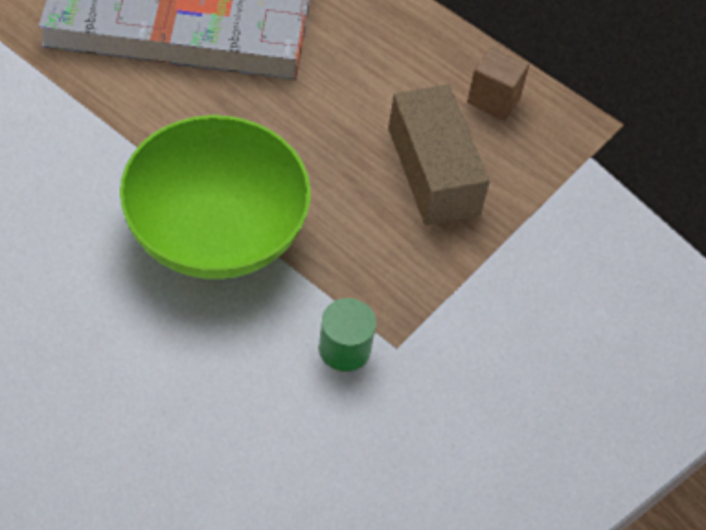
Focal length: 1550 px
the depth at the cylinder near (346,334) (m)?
1.16
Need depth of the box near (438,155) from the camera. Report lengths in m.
1.25
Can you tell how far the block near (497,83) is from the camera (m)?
1.30
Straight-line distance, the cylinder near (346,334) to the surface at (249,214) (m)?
0.16
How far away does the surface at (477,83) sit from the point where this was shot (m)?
1.31
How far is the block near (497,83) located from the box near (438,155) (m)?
0.10
